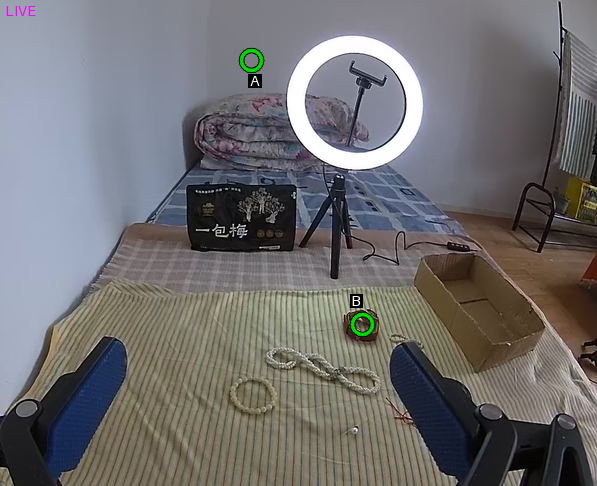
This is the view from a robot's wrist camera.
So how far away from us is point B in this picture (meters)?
Around 0.512 m.
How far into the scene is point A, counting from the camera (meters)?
Its depth is about 1.537 m.
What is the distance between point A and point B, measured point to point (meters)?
1.566 m
